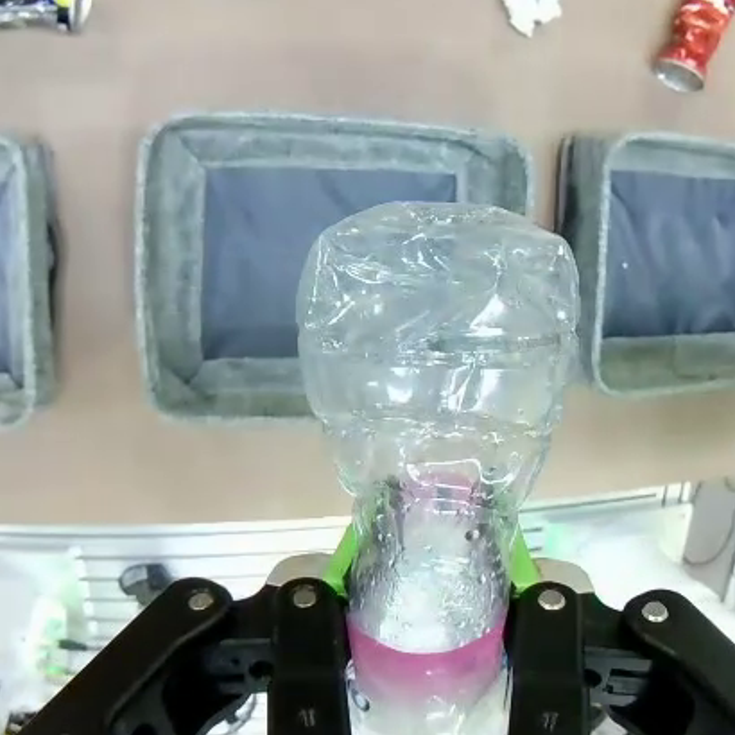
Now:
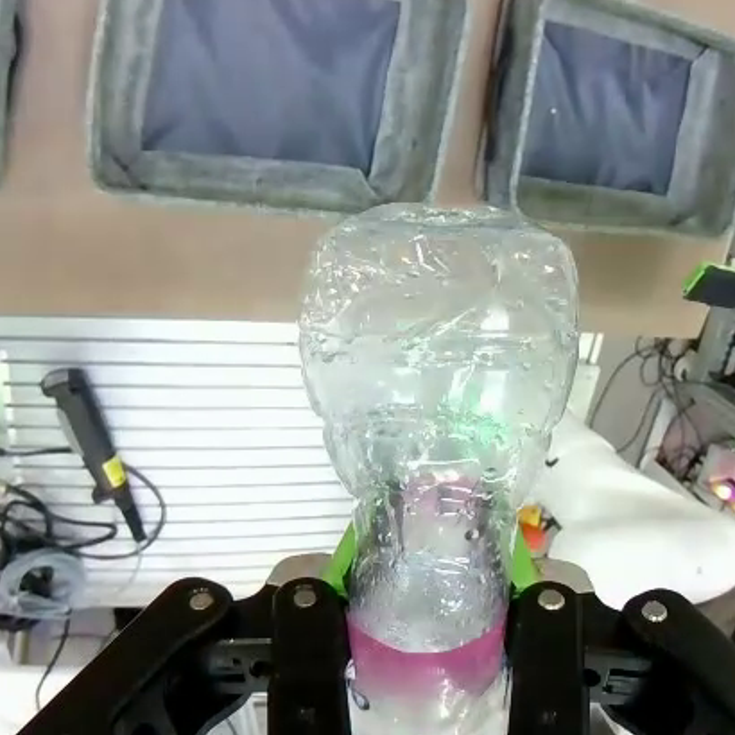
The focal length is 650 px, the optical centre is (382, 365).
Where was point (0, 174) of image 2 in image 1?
[54, 393]
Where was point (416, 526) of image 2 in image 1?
moved
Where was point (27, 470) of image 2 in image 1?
hidden
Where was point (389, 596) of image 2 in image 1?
moved
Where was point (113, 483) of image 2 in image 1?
hidden
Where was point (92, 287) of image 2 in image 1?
[163, 496]
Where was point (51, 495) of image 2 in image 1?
hidden
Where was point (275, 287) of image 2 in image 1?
hidden
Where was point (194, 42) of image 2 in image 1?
[243, 235]
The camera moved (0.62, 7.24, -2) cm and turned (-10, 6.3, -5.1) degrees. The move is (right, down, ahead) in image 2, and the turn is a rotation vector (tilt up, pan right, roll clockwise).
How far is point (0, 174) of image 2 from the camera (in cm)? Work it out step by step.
In image 1: (54, 393)
Lens distortion: too large to triangulate
Estimated depth: about 47.9 cm
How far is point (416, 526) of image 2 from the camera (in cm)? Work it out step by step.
In image 1: it moved, so can't triangulate
Estimated depth: about 11.7 cm
